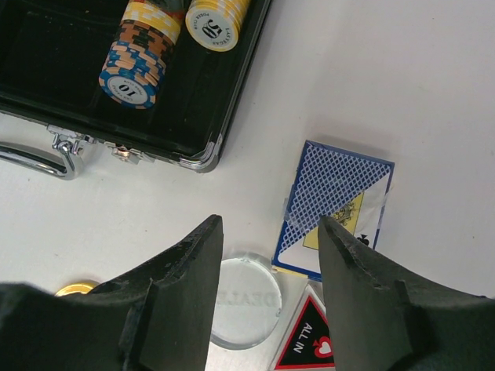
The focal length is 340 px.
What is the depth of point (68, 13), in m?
0.265
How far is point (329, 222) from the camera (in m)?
0.132
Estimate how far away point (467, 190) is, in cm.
25.0
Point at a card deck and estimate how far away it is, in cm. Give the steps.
Position in the image: (339, 191)
Edges: (286, 203), (379, 228)
Apparent size = sqrt((379 - 286)**2 + (228 - 203)**2) = 96 px
Actual size ~ 6.5 cm
Depth = focal length * actual size / apparent size = 340 * 6.5 / 96 = 23.0 cm
